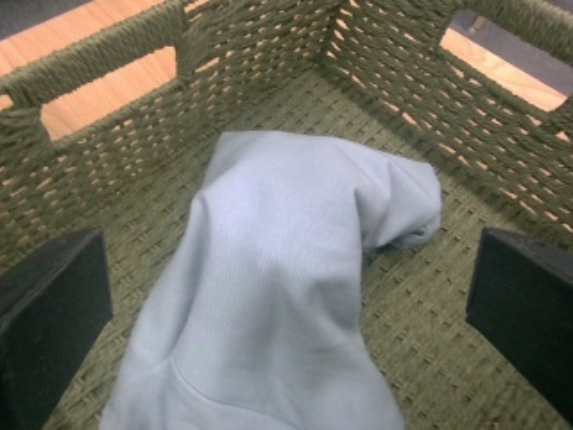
point-to-point distance the cloth at [278, 269]–the spot at pixel [181, 296] ... 4.5 cm
distance from camera to the spot at pixel [181, 296] ... 16.3 cm
the cloth at [278, 269] distance from lens ... 15.1 cm
estimated depth of the spot at pixel [206, 119] ... 27.6 cm
